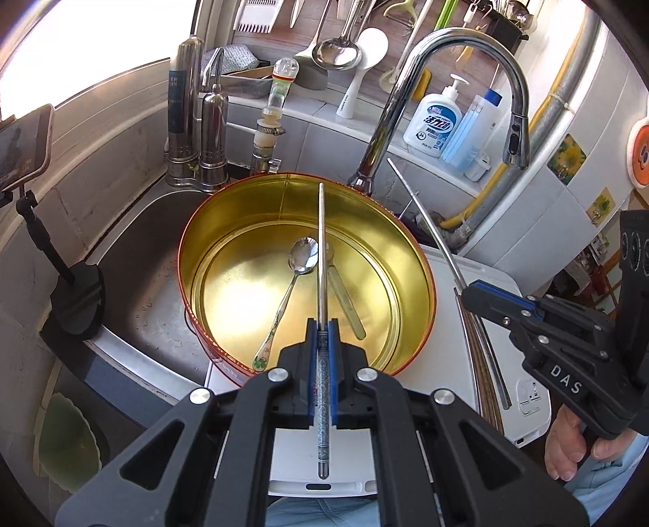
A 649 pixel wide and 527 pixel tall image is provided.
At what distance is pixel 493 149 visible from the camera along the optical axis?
40.8cm

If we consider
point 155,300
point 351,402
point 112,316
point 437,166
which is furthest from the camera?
point 437,166

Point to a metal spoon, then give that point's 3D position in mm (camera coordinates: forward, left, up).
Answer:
(302, 253), at (318, 24, 15)

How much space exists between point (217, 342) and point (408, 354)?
19.4cm

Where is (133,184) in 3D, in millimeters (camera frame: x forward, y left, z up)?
(365, 368, 160)

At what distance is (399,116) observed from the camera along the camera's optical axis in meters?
0.281

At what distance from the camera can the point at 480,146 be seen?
38.2 centimetres

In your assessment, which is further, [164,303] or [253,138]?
[253,138]

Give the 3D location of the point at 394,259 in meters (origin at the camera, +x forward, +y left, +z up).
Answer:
(0.338, -0.102, 0.009)

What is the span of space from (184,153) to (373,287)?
41.3 cm

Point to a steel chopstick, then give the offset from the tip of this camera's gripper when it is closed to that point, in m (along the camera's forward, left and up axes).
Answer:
(321, 260), offset (0.018, 0.000, 0.038)

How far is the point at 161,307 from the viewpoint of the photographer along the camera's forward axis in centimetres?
38.3

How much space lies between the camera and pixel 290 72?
0.227 metres

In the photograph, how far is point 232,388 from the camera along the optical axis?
21.3cm

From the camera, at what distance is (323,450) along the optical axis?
0.099 m

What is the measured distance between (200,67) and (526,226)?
0.688m

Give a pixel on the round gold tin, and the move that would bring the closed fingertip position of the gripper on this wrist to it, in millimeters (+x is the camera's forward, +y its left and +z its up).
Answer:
[211, 227], offset (152, 135, 82)

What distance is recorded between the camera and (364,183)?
1.214ft

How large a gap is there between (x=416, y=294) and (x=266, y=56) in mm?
609

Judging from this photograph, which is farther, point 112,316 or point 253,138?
point 253,138
